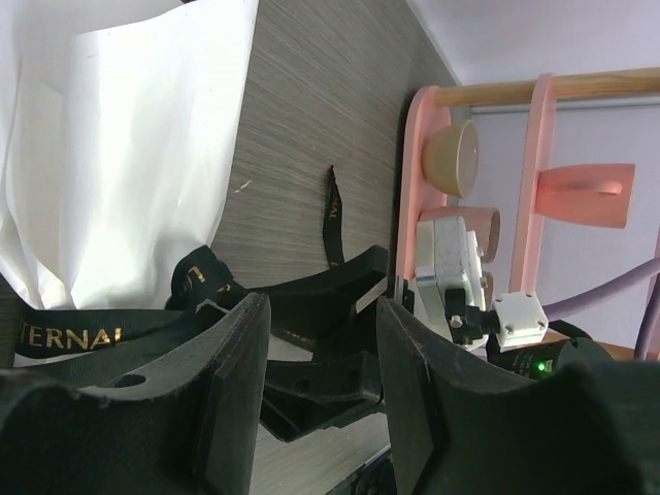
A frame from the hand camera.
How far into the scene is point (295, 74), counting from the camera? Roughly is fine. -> 39 cm
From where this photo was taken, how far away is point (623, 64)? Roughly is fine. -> 72 cm
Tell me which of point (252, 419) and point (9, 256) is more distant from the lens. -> Point (9, 256)
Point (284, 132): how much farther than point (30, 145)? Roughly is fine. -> 21 cm
